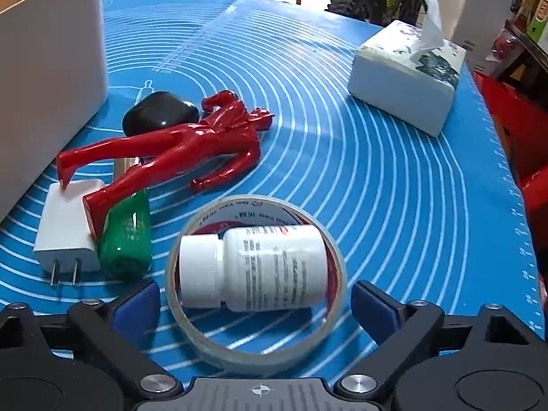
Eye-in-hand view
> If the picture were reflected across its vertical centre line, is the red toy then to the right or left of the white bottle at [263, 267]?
right
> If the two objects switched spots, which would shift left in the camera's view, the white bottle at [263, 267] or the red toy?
the white bottle
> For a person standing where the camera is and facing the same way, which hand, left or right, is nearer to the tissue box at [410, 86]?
right
